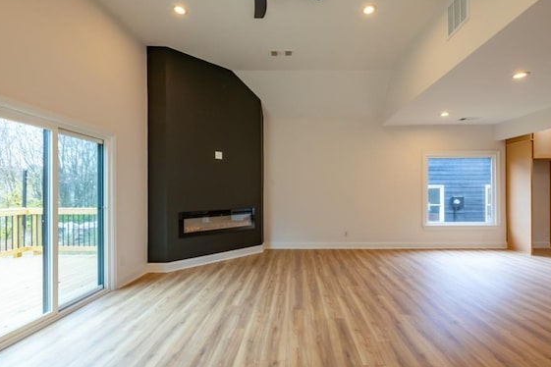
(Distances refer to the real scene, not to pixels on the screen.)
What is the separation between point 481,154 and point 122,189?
21.7ft

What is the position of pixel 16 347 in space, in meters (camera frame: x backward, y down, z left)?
(-2.11, 1.27, 1.99)

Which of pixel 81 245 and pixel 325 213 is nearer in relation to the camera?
pixel 81 245

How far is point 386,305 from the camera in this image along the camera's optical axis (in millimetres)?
2846

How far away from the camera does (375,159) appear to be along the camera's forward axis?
5787 millimetres

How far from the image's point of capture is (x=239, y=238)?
4.91 metres

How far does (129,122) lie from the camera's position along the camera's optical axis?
3614 millimetres

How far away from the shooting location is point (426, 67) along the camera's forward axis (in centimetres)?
341

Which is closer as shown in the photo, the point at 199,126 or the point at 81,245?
the point at 81,245

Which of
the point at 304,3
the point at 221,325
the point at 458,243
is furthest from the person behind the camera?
the point at 458,243

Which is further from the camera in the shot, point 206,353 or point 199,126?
point 199,126

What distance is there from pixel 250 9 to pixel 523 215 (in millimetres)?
5962

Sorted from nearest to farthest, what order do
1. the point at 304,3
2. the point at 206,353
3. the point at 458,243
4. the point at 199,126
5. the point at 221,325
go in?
the point at 206,353 < the point at 221,325 < the point at 304,3 < the point at 199,126 < the point at 458,243

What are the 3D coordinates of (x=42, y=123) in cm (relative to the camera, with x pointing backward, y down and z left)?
(-246, -54, 208)

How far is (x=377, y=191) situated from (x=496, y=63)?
3.35 metres

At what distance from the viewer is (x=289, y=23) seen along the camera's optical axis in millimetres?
3336

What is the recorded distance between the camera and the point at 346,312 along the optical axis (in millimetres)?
2683

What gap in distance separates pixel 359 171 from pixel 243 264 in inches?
122

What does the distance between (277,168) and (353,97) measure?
206cm

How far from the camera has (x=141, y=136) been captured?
3895 millimetres

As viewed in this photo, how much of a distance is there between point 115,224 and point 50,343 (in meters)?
1.42

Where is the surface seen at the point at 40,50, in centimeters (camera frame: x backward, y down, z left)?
(-236, -114, 200)

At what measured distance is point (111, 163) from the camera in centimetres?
330
